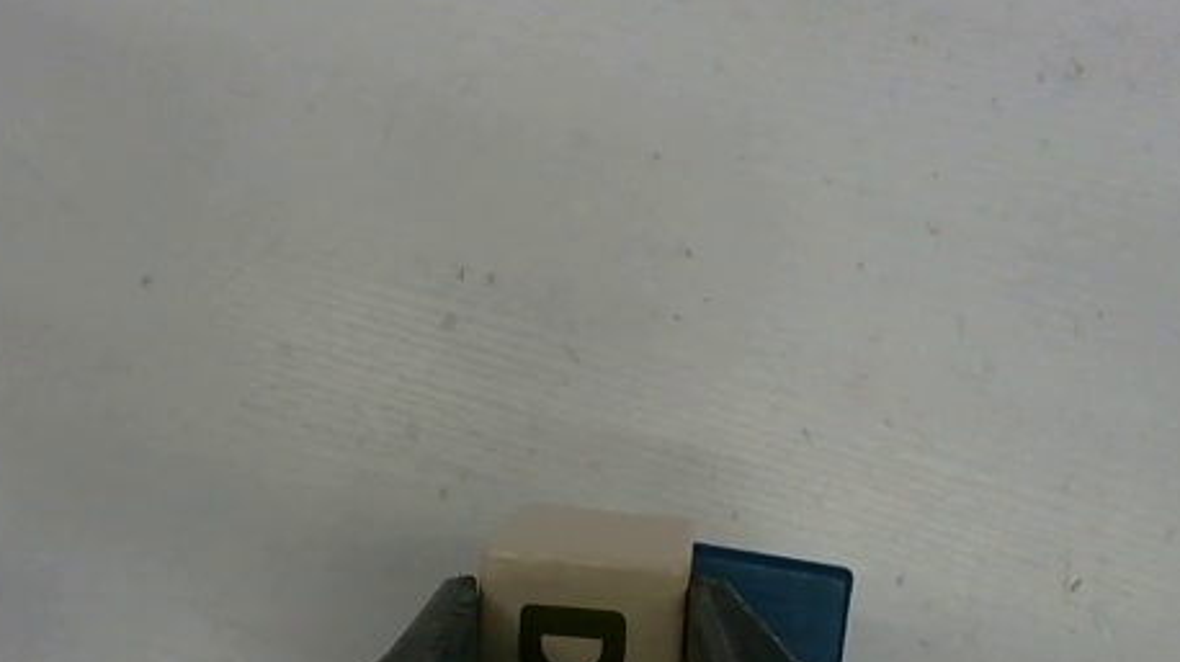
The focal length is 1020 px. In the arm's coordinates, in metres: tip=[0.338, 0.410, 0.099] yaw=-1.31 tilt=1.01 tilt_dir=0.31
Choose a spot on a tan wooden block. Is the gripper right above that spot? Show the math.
Tan wooden block: pixel (583, 588)
Where the gripper would land: (591, 586)
Error right in the image ~ 0.000 m
Error up in the image ~ -0.001 m
Image right, in the arm's axes = (cos(yaw), sin(yaw)) = (cos(-1.31), sin(-1.31)) = (0.258, -0.966)
Image up, in the arm's axes = (-sin(yaw), cos(yaw)) = (0.966, 0.258)
Move = error right * image right + error up * image up = 0.000 * (0.258, -0.966) + (-0.001) * (0.966, 0.258) = (-0.001, 0.000) m
New position = tip + move = (0.338, 0.410) + (-0.001, 0.000) = (0.337, 0.410) m
Distance to move = sqrt((-0.001)**2 + 0.000**2) = 0.001 m
Lined up (within 0.02 m)? 0.001 < 0.02, so yes
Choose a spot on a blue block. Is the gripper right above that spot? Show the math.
Blue block: pixel (799, 596)
Where the gripper would land: (591, 586)
Error right in the image ~ 0.035 m
Error up in the image ~ -0.002 m
Image right, in the arm's axes = (cos(yaw), sin(yaw)) = (cos(-1.31), sin(-1.31)) = (0.258, -0.966)
Image up, in the arm's axes = (-sin(yaw), cos(yaw)) = (0.966, 0.258)
Move = error right * image right + error up * image up = 0.035 * (0.258, -0.966) + (-0.002) * (0.966, 0.258) = (0.007, -0.034) m
New position = tip + move = (0.338, 0.410) + (0.007, -0.034) = (0.345, 0.376) m
Distance to move = sqrt(0.007**2 + (-0.034)**2) = 0.035 m
Lined up (within 0.02 m)? 0.035 >= 0.02, so no
